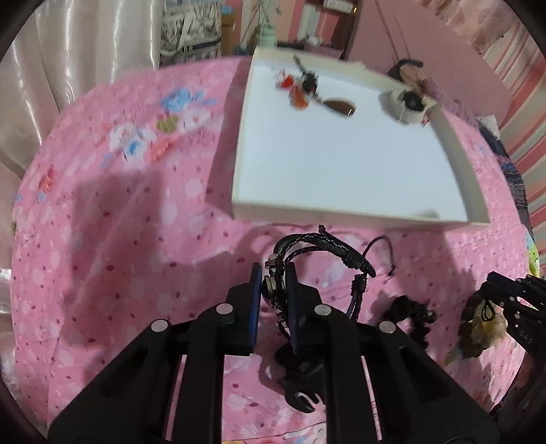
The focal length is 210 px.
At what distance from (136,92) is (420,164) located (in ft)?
1.280

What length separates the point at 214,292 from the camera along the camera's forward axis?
139mm

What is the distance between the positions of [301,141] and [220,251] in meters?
0.131

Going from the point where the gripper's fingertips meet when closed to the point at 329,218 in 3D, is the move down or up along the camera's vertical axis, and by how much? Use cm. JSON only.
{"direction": "up", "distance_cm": 3.4}

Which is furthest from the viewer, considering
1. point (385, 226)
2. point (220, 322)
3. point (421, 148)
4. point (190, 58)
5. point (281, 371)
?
point (190, 58)

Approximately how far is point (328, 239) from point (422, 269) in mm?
126

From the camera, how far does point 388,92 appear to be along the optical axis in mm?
264

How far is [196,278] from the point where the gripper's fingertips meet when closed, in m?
0.055

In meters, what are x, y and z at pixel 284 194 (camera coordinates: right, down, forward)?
(0.009, -0.020, 0.175)

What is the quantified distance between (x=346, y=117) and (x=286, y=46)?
96.5cm

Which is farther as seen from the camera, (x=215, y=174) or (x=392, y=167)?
(x=392, y=167)

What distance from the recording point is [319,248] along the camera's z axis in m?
0.136

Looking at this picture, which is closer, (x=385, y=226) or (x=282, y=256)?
(x=282, y=256)

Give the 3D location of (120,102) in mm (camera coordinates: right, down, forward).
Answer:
(-201, -152, 192)

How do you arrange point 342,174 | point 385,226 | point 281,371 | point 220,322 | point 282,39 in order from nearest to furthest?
point 220,322, point 281,371, point 385,226, point 342,174, point 282,39

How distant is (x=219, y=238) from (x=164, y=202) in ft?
0.177

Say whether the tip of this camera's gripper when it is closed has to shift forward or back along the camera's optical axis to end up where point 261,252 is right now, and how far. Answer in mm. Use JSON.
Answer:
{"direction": "forward", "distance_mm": 25}

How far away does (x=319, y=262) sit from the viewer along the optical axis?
159 mm

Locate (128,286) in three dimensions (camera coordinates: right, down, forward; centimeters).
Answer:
(-10.8, 5.1, 12.5)

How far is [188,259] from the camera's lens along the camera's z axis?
14.3 centimetres

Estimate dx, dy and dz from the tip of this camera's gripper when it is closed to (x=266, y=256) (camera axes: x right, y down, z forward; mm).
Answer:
(-4, -6, 24)

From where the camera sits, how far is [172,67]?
9.15 inches

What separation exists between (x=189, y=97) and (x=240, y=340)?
0.762 ft

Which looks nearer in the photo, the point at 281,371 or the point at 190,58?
the point at 281,371

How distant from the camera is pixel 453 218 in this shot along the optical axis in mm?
200

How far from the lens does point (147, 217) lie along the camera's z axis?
0.145 metres

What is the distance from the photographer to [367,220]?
0.154m
